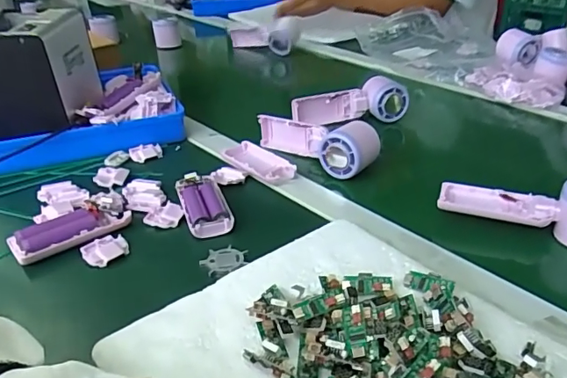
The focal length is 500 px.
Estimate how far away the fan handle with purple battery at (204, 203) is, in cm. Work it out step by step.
Edges: (193, 173), (215, 238)
True size ≈ 7.1 cm
Size in the image = √((215 - 193)² + (238 - 173)²) = 69 px
Depth = focal length × true size / size in the image = 500 × 7.1 / 69 = 51.4 cm
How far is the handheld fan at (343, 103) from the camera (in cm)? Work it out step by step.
Edges: (291, 102), (409, 98)
True size ≈ 17.1 cm
Size in the image = √((409 - 291)² + (102 - 98)²) = 118 px
Depth = focal length × true size / size in the image = 500 × 17.1 / 118 = 72.5 cm
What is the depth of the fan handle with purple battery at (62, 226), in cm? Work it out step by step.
Edges: (10, 251), (125, 206)
True size ≈ 11.9 cm
Size in the image = √((125 - 10)² + (251 - 206)²) = 123 px
Depth = focal length × true size / size in the image = 500 × 11.9 / 123 = 48.4 cm
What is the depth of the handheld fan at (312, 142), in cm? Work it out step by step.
Edges: (260, 144), (380, 151)
True size ≈ 15.0 cm
Size in the image = √((380 - 260)² + (151 - 144)²) = 120 px
Depth = focal length × true size / size in the image = 500 × 15.0 / 120 = 62.5 cm
